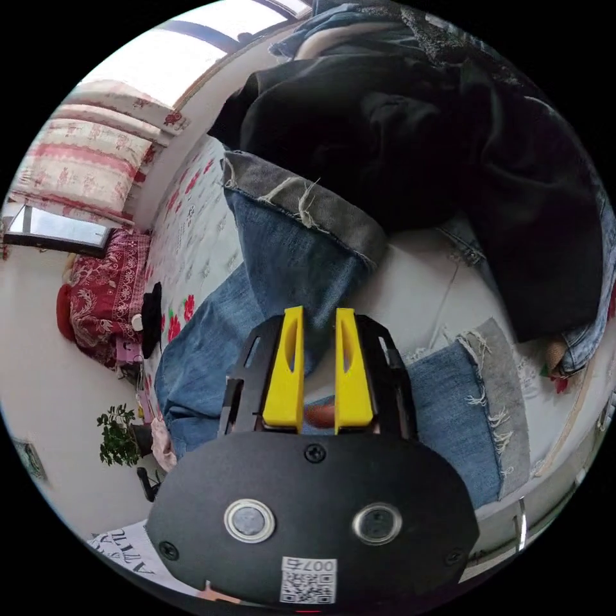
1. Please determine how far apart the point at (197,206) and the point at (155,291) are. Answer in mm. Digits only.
442
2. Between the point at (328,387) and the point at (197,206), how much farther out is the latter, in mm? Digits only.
335
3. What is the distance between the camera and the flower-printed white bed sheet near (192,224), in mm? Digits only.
531
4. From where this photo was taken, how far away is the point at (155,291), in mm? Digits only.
663
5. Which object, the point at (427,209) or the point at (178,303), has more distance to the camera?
point at (178,303)
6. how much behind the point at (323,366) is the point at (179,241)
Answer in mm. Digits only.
393
